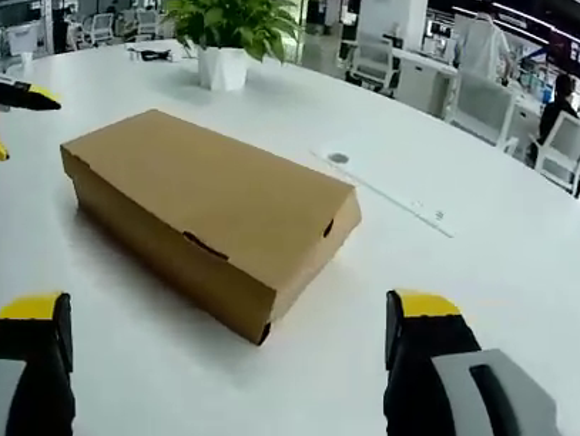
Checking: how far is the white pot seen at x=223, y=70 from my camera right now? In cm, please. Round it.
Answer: 73
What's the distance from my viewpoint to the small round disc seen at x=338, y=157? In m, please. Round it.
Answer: 0.55
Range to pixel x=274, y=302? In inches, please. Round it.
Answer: 8
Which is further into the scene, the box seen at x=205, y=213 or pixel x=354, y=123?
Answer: pixel x=354, y=123
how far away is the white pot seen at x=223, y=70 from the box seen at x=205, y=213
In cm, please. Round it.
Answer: 64
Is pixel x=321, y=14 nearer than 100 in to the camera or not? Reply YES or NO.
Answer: NO
